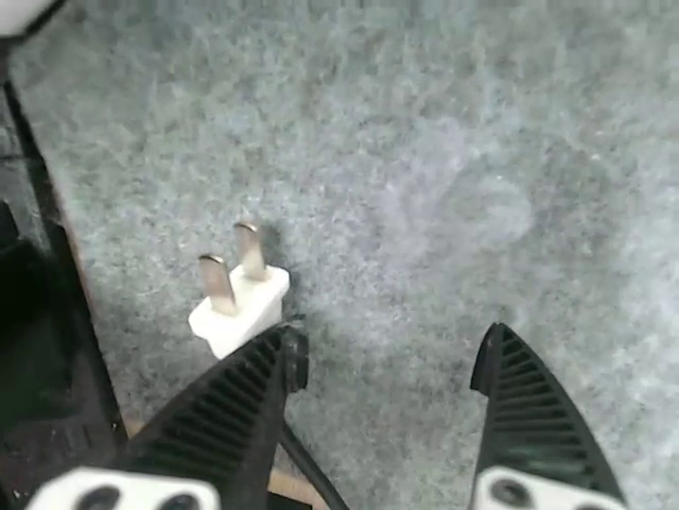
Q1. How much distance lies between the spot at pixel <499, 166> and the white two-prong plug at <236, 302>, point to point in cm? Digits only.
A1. 6.9

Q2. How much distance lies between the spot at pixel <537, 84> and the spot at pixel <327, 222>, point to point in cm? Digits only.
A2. 5.7

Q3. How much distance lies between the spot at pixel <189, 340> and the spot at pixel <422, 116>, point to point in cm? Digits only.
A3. 8.2

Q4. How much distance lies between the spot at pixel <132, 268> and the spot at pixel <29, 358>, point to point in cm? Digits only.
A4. 3.3

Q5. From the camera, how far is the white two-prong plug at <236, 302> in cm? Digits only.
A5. 11.1

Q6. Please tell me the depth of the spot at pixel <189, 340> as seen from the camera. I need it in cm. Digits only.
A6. 12.7

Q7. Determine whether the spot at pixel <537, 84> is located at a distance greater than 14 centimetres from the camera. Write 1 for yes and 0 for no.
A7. 0

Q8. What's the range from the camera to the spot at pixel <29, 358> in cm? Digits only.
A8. 11.7

